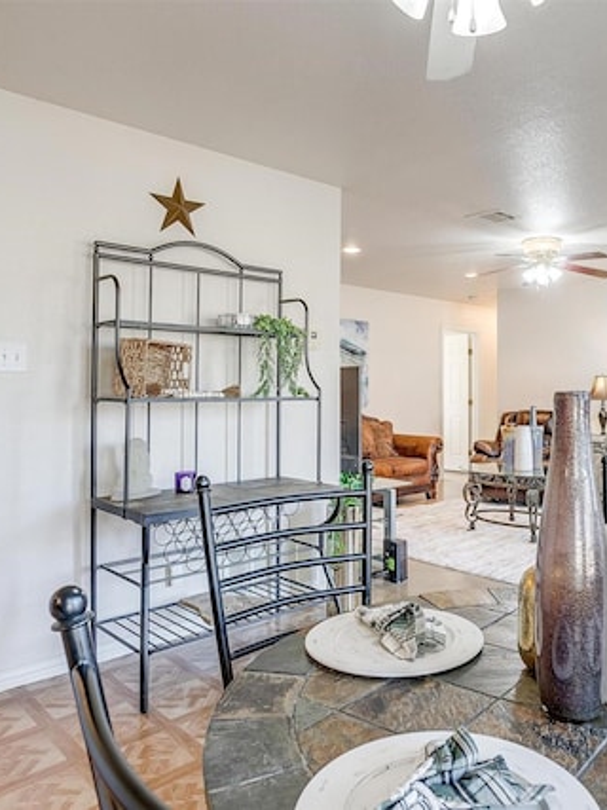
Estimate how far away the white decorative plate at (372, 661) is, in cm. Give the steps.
Endpoints: (304, 648), (484, 638)
Physical span ≈ 30.7 cm
Apparent span = √((484 - 304)² + (648 - 638)²) = 180 px
Focal length ≈ 640 px
Depth = focal length × physical span / apparent span = 640 × 30.7 / 180 = 109.2 cm
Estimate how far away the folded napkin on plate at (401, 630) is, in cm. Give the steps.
Endpoints: (360, 621), (441, 622)
Physical span ≈ 14.5 cm
Apparent span = √((441 - 360)² + (622 - 621)²) = 81 px
Depth = focal length × physical span / apparent span = 640 × 14.5 / 81 = 114.6 cm
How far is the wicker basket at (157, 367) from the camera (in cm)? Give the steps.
Endpoints: (112, 380), (189, 380)
Physical span ≈ 32.4 cm
Apparent span = 189 - 112 = 77 px
Depth = focal length × physical span / apparent span = 640 × 32.4 / 77 = 269.3 cm
